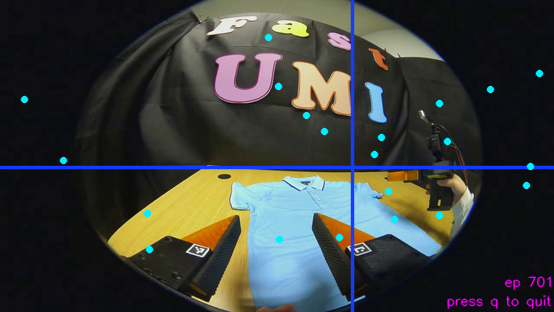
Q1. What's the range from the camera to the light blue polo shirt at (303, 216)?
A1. ~11.6 inches

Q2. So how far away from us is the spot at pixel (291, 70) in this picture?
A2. ~20.2 inches

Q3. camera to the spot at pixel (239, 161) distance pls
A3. ~24.3 inches

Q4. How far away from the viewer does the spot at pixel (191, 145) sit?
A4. ~22.4 inches

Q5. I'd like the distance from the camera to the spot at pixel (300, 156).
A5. ~24.7 inches

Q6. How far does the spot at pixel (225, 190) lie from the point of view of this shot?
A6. ~15.5 inches

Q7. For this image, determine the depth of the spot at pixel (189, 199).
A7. ~12.1 inches

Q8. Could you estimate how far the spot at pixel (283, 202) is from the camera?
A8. ~14.2 inches

